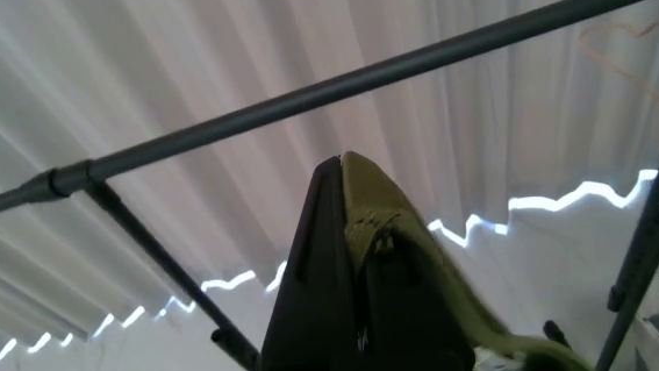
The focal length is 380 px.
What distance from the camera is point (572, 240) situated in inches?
55.52

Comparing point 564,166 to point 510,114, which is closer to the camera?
point 510,114

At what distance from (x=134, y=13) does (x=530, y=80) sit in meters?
1.142

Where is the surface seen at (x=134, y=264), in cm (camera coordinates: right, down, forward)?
(-80.2, 32.6, 150.8)

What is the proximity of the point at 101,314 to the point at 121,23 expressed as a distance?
138.7 centimetres

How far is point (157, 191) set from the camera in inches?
50.61

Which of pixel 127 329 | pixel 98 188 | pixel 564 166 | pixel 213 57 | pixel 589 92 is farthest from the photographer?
pixel 127 329

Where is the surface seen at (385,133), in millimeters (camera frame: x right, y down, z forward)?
(184, -174, 1261)

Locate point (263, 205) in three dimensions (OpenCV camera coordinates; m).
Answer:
(-0.250, 0.075, 1.415)

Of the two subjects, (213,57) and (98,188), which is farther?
(213,57)

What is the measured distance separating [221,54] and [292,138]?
34.8 cm

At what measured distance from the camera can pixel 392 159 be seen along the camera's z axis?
1.337 metres

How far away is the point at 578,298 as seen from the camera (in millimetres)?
1269

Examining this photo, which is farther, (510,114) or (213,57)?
(510,114)

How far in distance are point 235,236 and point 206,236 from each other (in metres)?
0.127

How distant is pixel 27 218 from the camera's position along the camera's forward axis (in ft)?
4.180

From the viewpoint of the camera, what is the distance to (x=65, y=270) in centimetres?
147.1

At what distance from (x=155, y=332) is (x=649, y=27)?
203.7 cm

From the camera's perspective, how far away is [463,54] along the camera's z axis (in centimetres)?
34.0

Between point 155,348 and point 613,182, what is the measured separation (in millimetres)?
1947

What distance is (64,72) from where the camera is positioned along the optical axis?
97.2 centimetres

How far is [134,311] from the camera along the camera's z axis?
1708mm

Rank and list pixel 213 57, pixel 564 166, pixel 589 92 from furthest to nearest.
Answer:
pixel 564 166
pixel 589 92
pixel 213 57
